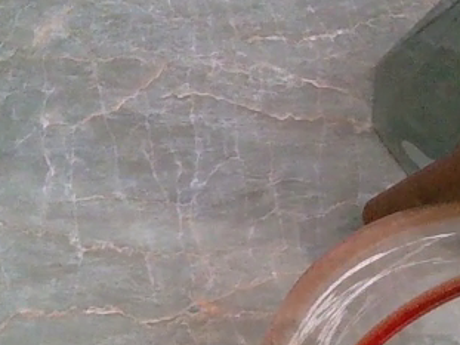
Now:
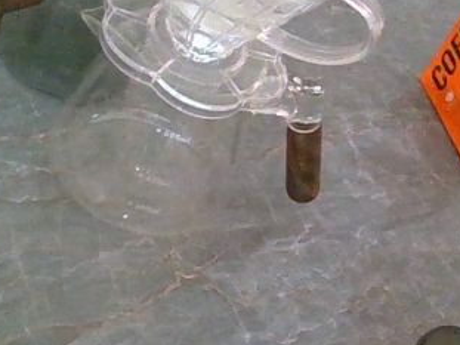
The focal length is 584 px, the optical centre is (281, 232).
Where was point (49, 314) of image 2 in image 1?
[299, 259]
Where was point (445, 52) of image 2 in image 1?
out of view
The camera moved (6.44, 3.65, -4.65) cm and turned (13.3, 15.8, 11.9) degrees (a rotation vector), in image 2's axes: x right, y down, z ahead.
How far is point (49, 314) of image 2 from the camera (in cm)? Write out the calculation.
Same point in image 1: (299, 259)
Lens distortion: small
With the camera's turn undone = (299, 259) rotated by (-13.3, -15.8, -11.9) degrees = (153, 415)
Shift in x = 153 − 49 = 104 px
Pixels from centre = 153 − 281 = -128 px
Depth = (focal length × move right − pixels from centre × move ahead) ÷ shift = (584 × 6.44 − (-128) × (-4.65)) ÷ 104 = (3760.96 − 595.2) ÷ 104 = 3165.76 ÷ 104 = 30.4 cm
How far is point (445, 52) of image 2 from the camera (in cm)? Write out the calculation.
Same point in image 1: out of view, so can't triangulate
Depth by eye ≈ 54.1 cm
